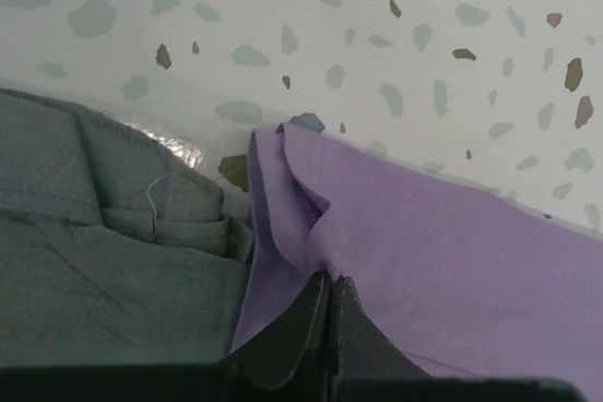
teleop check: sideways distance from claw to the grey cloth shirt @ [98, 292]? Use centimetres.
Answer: Roughly 8.5 cm to the left for the grey cloth shirt @ [98, 292].
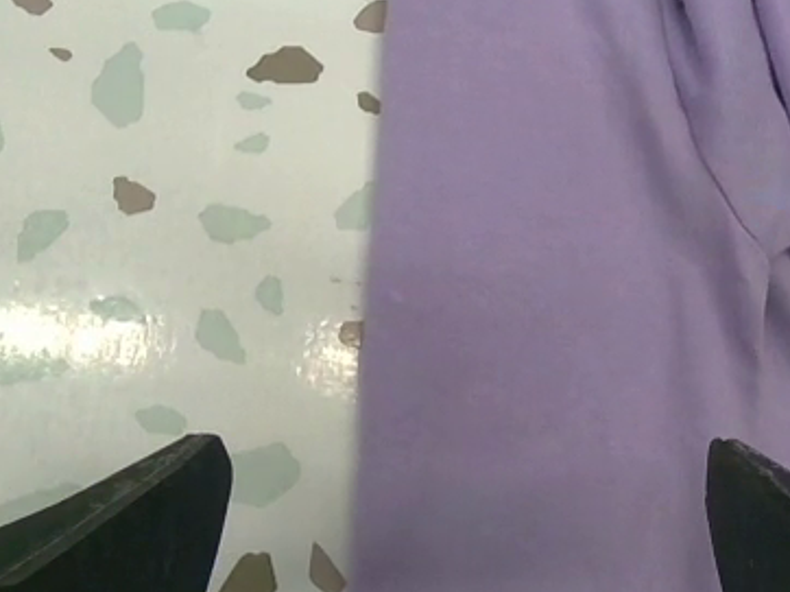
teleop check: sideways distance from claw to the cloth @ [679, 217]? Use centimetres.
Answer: Roughly 5.6 cm to the right for the cloth @ [679, 217].
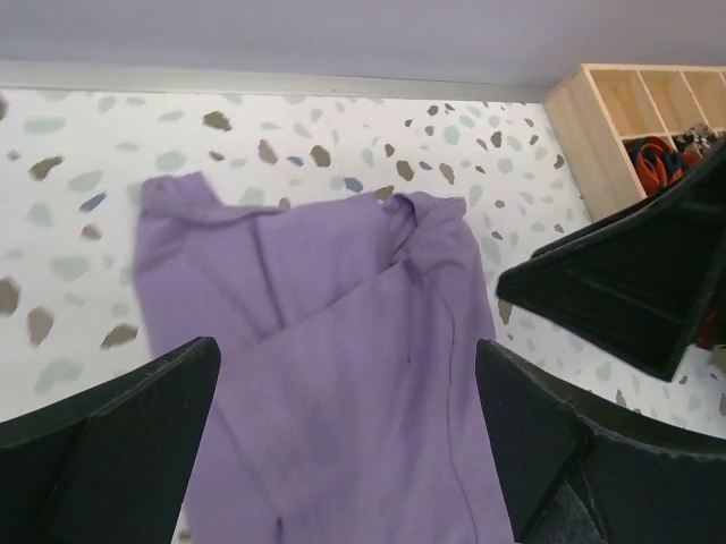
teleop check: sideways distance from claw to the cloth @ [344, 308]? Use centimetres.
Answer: Roughly 0.8 cm to the left for the cloth @ [344, 308].
